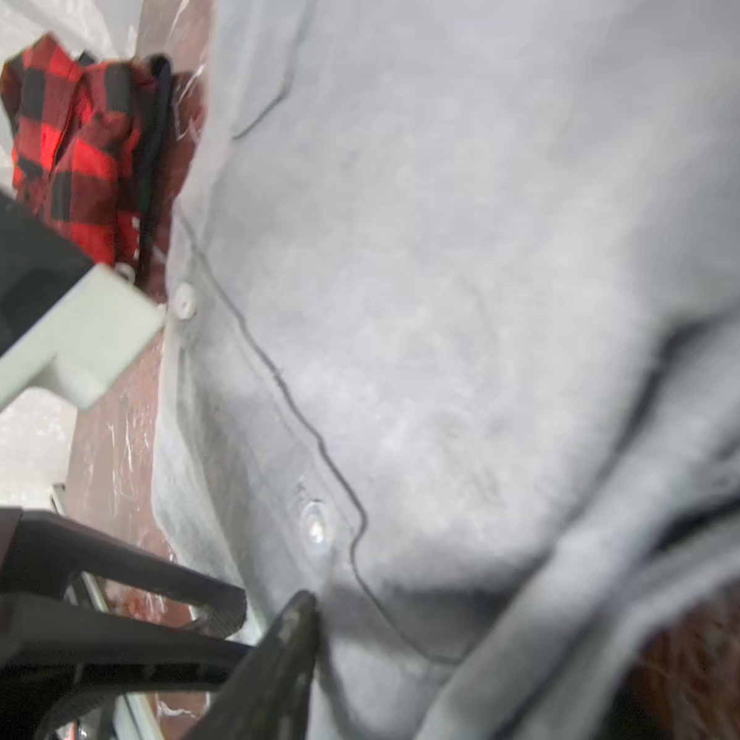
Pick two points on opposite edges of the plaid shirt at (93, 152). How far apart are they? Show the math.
Actual span ≈ 12.1 cm
Endpoints: (14, 139), (153, 162)
Span in the image = √((153 - 14)² + (162 - 139)²) = 141 px
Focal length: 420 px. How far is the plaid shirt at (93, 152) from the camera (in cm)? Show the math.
Depth = focal length × actual span / span in the image = 420 × 12.1 / 141 = 36.0 cm
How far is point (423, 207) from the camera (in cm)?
7.6
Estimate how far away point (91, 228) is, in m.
0.34
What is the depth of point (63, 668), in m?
0.09
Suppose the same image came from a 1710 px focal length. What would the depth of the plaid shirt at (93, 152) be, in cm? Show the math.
Depth = focal length × actual span / span in the image = 1710 × 12.1 / 141 = 146.7 cm
